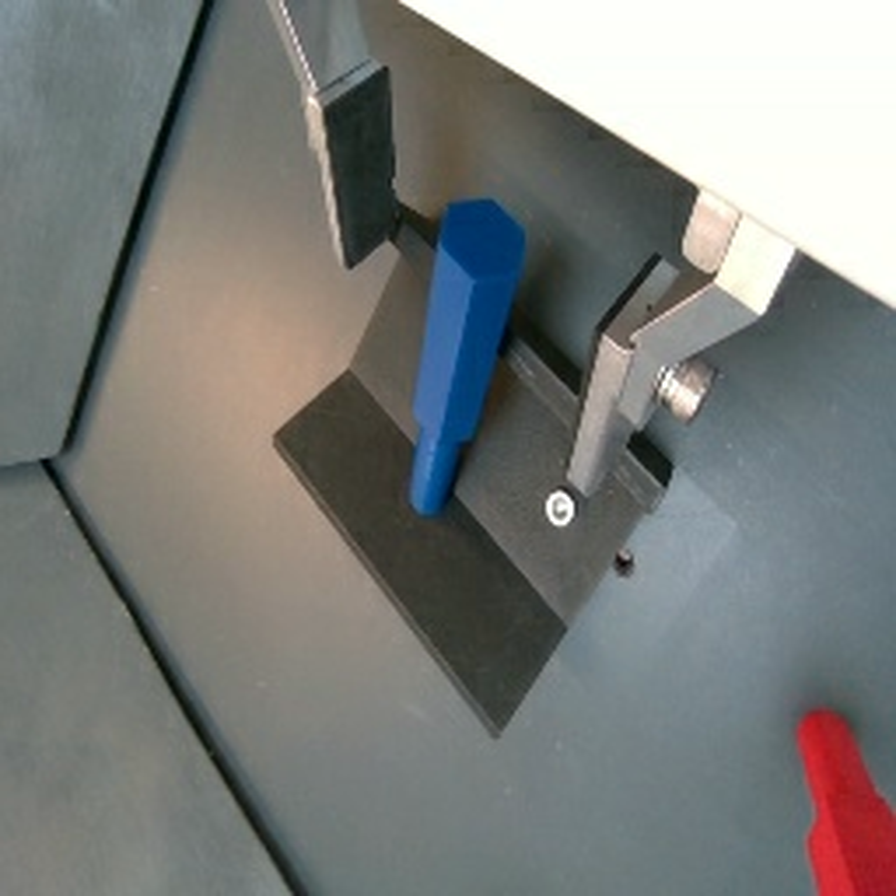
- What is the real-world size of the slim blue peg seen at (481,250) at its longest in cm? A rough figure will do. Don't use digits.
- ten centimetres
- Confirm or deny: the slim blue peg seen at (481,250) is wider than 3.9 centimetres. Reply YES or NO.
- NO
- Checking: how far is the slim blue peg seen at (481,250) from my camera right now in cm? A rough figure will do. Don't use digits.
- thirteen centimetres
